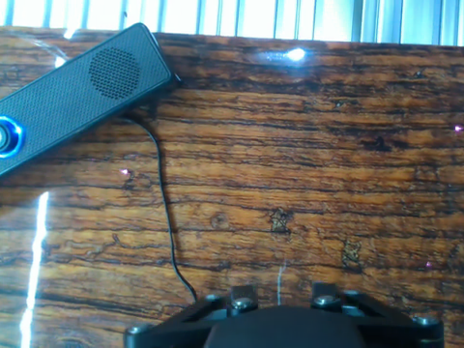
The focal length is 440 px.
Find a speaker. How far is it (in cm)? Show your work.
Location: (99, 85)
Edges: (46, 75), (79, 133)
Span in the image = √((79 - 46)² + (133 - 75)²) = 67 px
Physical span ≈ 5.8 cm
Distance from the camera = focal length · physical span / span in the image = 440 · 5.8 / 67 = 38.1 cm
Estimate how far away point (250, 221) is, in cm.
43.0
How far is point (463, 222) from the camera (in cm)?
42.3
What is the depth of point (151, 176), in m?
0.436
